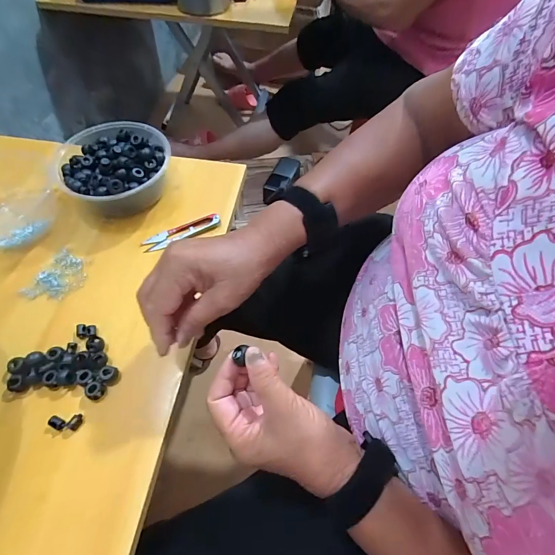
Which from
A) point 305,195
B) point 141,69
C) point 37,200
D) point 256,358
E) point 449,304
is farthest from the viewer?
point 141,69

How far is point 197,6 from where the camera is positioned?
773 mm

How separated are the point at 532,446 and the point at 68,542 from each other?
1.149 feet

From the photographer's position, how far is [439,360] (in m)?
0.209

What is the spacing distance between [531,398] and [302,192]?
9.22 inches

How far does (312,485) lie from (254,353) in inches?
4.05

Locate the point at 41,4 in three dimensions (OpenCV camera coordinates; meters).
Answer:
(-0.541, -0.625, 0.799)

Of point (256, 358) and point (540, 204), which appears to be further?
point (256, 358)

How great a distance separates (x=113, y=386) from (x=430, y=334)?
30.4 centimetres

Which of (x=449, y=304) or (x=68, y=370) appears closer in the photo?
(x=449, y=304)

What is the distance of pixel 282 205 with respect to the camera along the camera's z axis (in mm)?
326

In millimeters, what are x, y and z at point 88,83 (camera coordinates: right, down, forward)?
(-575, -591, 1064)

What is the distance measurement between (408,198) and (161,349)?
0.233m

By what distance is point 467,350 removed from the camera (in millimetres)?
209

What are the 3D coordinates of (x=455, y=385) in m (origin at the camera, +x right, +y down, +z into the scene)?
(0.103, 0.062, 0.202)

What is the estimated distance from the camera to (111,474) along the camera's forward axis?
31.7 centimetres

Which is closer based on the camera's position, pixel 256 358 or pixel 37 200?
pixel 256 358

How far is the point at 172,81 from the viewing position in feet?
5.244

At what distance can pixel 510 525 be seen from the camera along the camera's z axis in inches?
6.56

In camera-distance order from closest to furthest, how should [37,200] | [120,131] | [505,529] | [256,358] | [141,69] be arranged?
[505,529] → [256,358] → [37,200] → [120,131] → [141,69]

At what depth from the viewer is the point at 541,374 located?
16.4cm

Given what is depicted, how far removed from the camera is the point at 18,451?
325 millimetres

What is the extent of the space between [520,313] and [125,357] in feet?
1.130
